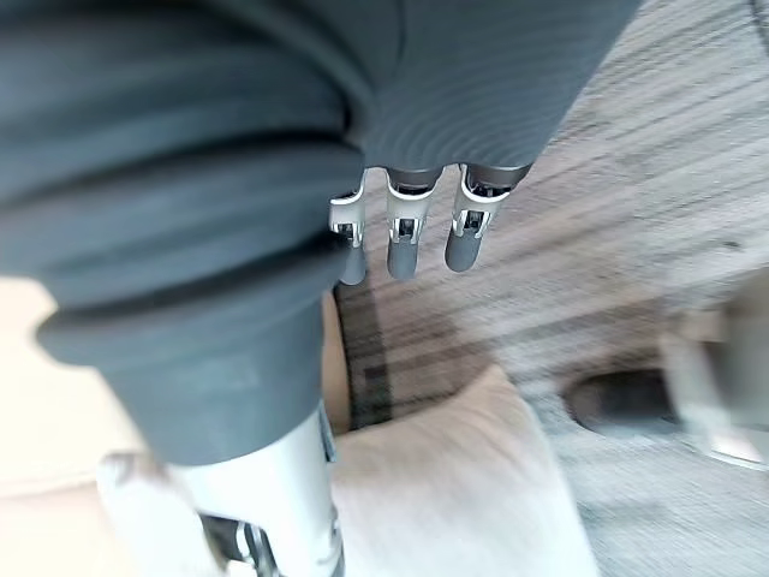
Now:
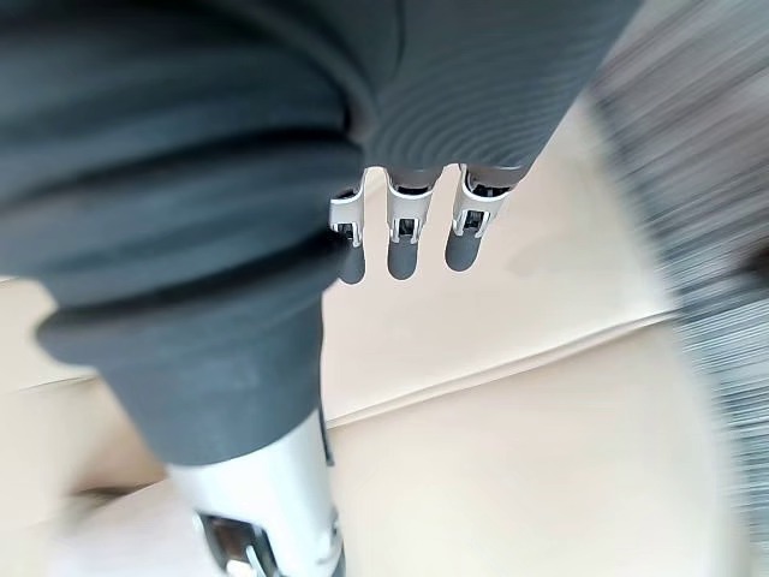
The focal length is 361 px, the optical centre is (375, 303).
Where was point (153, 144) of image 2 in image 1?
on the gripper
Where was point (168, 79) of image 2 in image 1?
on the gripper
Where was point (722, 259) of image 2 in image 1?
[405, 386]
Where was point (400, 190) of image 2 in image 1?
on the gripper
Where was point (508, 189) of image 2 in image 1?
on the gripper
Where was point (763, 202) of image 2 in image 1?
[436, 346]
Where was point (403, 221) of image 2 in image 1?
on the gripper
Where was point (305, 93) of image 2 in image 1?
on the gripper
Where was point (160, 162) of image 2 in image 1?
on the gripper
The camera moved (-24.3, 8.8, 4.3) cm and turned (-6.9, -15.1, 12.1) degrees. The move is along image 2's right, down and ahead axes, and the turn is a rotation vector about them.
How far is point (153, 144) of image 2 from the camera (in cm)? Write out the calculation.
Match in image 1: it moves with the camera, so can't triangulate
Estimated depth ≈ 4.1 cm
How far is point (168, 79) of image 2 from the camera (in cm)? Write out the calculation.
Match in image 1: it moves with the camera, so can't triangulate
Estimated depth ≈ 3.8 cm
